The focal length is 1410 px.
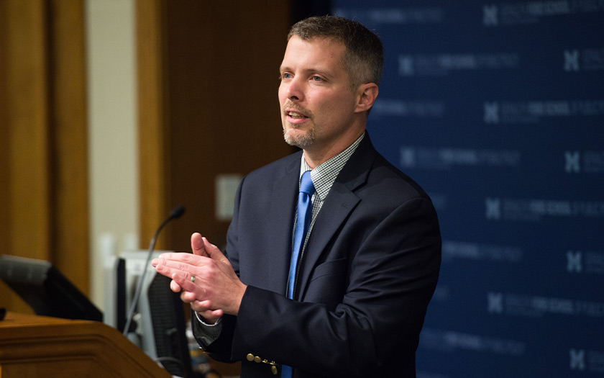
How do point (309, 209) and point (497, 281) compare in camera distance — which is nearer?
point (309, 209)

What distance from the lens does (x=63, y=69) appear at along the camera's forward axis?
8203 mm

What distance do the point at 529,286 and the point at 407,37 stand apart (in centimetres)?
177

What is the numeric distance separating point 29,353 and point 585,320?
3925 millimetres

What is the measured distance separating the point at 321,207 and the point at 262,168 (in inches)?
17.0

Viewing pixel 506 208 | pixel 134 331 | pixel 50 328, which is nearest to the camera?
pixel 50 328

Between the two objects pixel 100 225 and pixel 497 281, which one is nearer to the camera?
pixel 497 281

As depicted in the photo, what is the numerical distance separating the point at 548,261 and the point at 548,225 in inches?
6.5

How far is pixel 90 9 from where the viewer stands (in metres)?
8.43

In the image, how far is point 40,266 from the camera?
4793mm

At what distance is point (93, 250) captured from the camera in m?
8.48

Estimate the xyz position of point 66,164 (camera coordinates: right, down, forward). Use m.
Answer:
(-1.37, -0.14, 8.24)

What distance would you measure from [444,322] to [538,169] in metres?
1.13

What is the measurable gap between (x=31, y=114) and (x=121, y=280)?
310cm

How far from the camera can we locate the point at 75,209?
830cm

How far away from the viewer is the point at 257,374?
10.4ft

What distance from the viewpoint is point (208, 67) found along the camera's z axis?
8.61m

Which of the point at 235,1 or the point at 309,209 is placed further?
the point at 235,1

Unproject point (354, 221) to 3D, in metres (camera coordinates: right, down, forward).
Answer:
(0.12, 0.07, 3.13)

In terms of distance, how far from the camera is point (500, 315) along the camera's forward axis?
6.84 meters

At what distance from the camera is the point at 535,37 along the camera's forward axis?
662 cm

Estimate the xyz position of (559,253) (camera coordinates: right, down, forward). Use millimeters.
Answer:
(1179, 296, 6461)

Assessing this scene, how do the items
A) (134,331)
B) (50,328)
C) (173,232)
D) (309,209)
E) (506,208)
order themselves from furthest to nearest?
(173,232)
(506,208)
(134,331)
(309,209)
(50,328)
